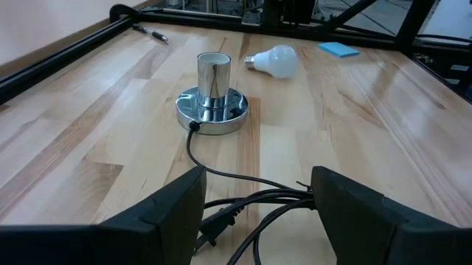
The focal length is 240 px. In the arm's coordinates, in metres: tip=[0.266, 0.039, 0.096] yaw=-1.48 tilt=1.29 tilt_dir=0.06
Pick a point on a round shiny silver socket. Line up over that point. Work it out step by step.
Round shiny silver socket: pixel (220, 121)
Spot straight below the gripper: below the image
Offset right in the image ≈ -0.026 m
Offset up in the image ≈ 0.166 m
Image right, in the arm's axes = (cos(yaw), sin(yaw)) = (cos(-1.48), sin(-1.48)) = (0.091, -0.996)
Image up, in the arm's axes = (-sin(yaw), cos(yaw)) = (0.996, 0.091)
Move = offset right * image right + offset up * image up = -0.026 * (0.091, -0.996) + 0.166 * (0.996, 0.091) = (0.163, 0.041) m
New position = tip + move = (0.266, 0.039) + (0.163, 0.041) = (0.429, 0.080) m
Length of the move = sqrt(0.163^2 + 0.041^2) = 0.168 m
Lined up before moving (within 0.02 m)? 0.168 >= 0.02, so no
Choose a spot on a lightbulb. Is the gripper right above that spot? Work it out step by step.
Lightbulb: pixel (276, 61)
Spot straight below the gripper: below the image
Offset right in the image ≈ 0.060 m
Offset up in the image ≈ 0.330 m
Image right, in the arm's axes = (cos(yaw), sin(yaw)) = (cos(-1.48), sin(-1.48)) = (0.091, -0.996)
Image up, in the arm's axes = (-sin(yaw), cos(yaw)) = (0.996, 0.091)
Move = offset right * image right + offset up * image up = 0.060 * (0.091, -0.996) + 0.330 * (0.996, 0.091) = (0.334, -0.030) m
New position = tip + move = (0.266, 0.039) + (0.334, -0.030) = (0.600, 0.009) m
Length of the move = sqrt(0.334^2 + (-0.030)^2) = 0.335 m
Lined up (within 0.02 m)? 0.335 >= 0.02, so no
